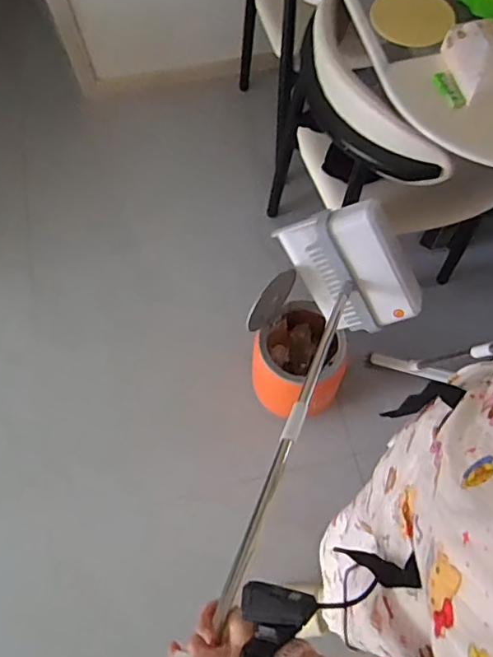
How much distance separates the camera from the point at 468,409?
39.1cm

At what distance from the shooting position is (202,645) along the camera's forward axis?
0.560 metres

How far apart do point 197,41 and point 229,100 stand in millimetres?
247

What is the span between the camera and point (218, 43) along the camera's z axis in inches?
76.96

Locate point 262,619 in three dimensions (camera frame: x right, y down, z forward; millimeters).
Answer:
(17, 275, 514)

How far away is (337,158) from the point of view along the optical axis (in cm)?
122.4

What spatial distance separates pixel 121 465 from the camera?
1397 millimetres

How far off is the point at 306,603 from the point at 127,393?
0.990m

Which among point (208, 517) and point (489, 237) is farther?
point (489, 237)

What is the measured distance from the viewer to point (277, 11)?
4.604 ft

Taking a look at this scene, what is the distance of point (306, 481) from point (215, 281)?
69.4 centimetres

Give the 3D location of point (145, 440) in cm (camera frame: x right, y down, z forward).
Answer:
(-25.5, 28.8, 141.2)

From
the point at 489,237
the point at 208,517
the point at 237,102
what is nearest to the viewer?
the point at 208,517

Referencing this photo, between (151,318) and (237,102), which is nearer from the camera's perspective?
(151,318)

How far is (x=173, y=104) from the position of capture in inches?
82.96

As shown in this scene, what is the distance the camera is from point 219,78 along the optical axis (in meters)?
2.042

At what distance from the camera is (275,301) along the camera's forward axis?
1.252 m

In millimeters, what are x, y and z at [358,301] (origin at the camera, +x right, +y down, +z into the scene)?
(229, -54, 1069)

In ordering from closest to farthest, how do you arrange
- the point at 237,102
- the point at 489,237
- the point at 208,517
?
the point at 208,517, the point at 489,237, the point at 237,102

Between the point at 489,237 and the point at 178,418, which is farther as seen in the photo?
the point at 489,237

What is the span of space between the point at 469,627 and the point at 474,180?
1149 millimetres

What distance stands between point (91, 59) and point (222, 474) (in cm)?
146.7

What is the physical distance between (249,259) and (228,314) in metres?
0.190
